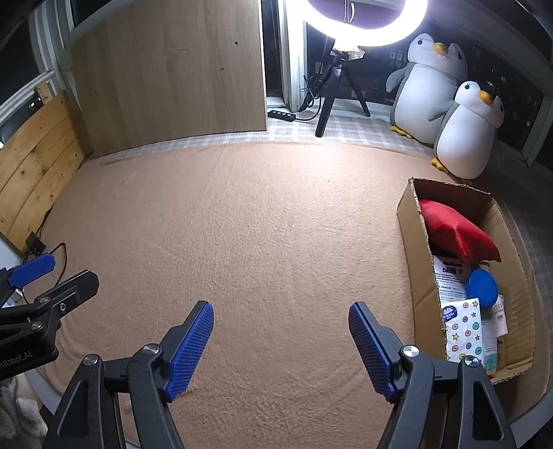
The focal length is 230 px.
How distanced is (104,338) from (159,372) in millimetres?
271

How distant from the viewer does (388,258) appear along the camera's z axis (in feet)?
0.867

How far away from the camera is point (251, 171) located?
38.7cm

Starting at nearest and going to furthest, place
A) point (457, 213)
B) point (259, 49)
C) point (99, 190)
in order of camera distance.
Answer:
point (457, 213)
point (259, 49)
point (99, 190)

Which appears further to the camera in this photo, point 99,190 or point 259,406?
point 99,190

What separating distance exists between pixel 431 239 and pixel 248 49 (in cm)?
46.7

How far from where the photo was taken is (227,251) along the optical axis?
0.291 meters

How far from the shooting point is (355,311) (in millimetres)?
99

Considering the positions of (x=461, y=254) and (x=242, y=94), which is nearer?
(x=461, y=254)

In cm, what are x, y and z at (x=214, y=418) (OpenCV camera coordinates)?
(-6.6, 19.6, 16.4)

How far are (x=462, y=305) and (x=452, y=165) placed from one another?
12.33 inches

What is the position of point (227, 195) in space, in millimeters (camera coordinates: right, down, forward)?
(-78, -47, 355)

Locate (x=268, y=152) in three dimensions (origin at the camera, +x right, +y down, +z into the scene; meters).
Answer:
(-0.016, -0.138, 0.421)

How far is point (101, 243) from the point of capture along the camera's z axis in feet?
1.054

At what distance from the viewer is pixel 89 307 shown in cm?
24.5

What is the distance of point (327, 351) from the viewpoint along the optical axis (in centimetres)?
20.4

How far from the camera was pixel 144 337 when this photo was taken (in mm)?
221

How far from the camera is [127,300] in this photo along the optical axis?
25.4cm

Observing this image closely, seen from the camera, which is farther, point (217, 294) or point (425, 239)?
point (217, 294)

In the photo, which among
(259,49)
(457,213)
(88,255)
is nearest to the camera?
(457,213)

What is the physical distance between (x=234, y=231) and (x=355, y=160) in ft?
0.828

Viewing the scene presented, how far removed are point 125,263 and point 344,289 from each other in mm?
315

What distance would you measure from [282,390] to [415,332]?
0.159 m
